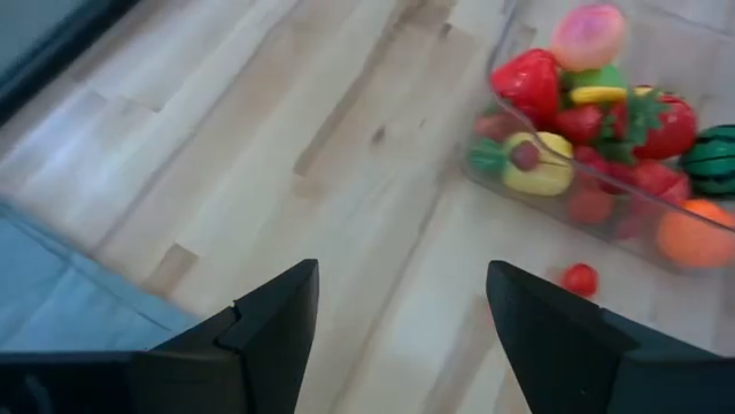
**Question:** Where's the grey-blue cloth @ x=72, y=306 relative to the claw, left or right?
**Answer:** left

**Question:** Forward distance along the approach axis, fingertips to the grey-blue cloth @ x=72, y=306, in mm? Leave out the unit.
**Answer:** 119

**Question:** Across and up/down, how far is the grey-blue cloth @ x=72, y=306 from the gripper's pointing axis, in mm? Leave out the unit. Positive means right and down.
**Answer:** [-217, 94]

